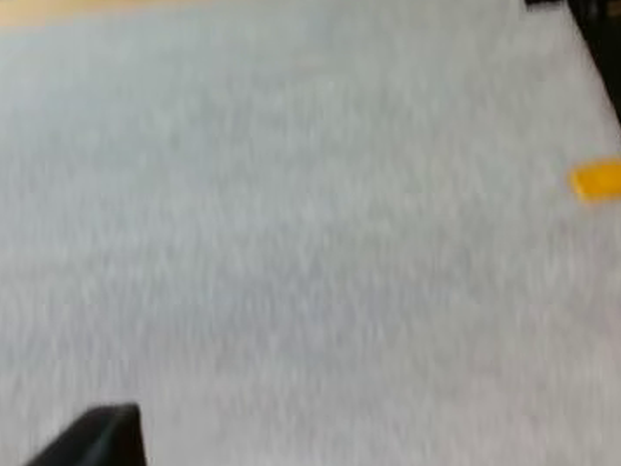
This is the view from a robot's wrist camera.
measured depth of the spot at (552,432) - 476 mm.
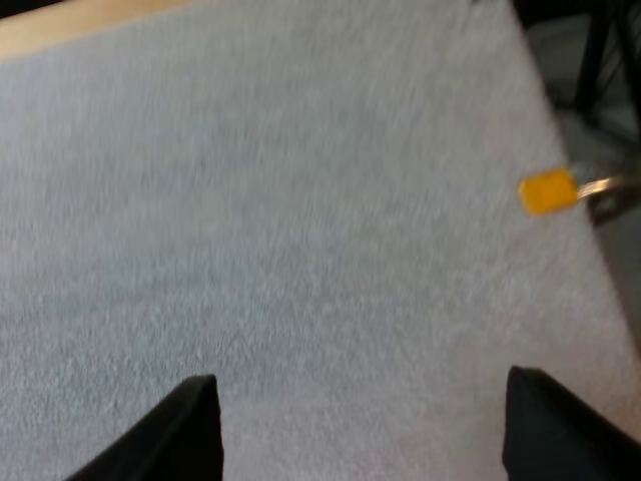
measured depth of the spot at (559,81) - 1168 mm.
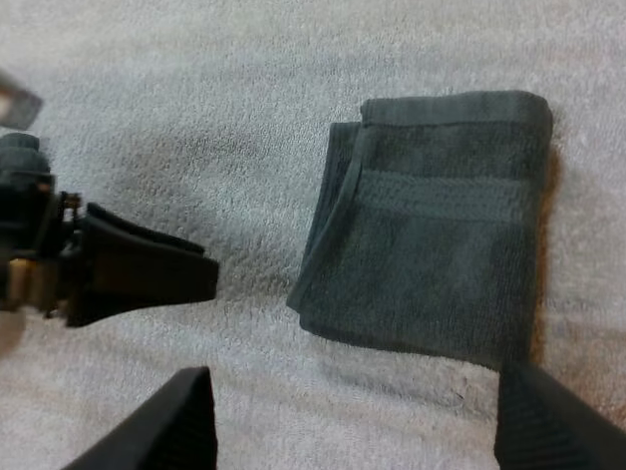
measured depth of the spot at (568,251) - 340 mm.
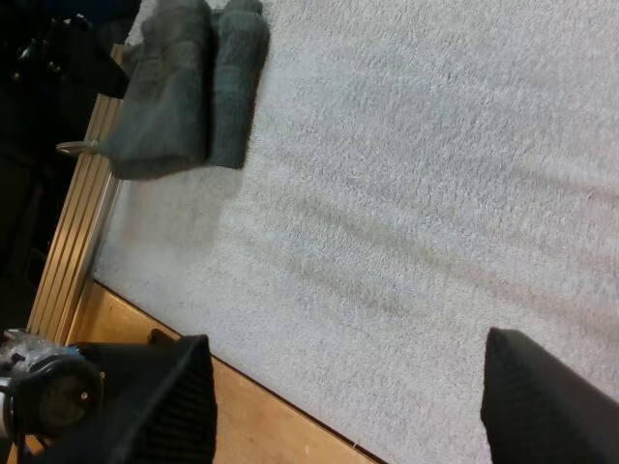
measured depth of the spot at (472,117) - 403 mm.
